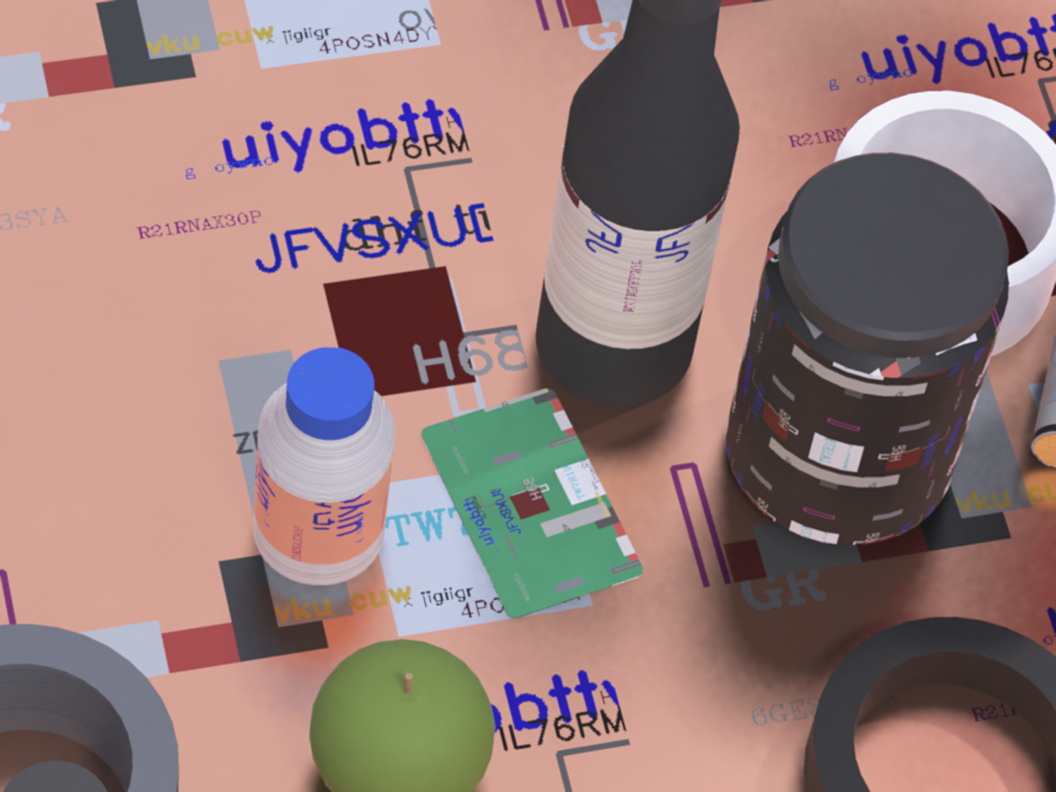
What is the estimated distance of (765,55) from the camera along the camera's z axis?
166.4 centimetres

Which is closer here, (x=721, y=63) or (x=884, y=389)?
(x=884, y=389)

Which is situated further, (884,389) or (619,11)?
(619,11)

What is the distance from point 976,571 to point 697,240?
16.8 cm

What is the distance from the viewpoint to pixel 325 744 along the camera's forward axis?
143.8 centimetres

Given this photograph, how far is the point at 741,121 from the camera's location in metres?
1.65

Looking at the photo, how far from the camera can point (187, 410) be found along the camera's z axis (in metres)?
1.55

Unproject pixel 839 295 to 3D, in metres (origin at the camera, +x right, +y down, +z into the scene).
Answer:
(0.106, -0.034, 1.437)

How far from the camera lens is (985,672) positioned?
150.7cm

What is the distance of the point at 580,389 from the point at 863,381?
5.98 inches

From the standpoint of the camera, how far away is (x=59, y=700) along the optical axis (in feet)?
4.78

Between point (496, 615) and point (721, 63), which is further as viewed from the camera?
point (721, 63)

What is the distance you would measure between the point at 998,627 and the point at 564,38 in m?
0.31

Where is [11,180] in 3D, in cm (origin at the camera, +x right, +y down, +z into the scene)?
(-19.6, -8.2, 160.2)

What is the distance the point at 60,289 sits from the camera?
1578 mm

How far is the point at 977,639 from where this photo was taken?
4.927 ft

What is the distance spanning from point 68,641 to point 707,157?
275mm
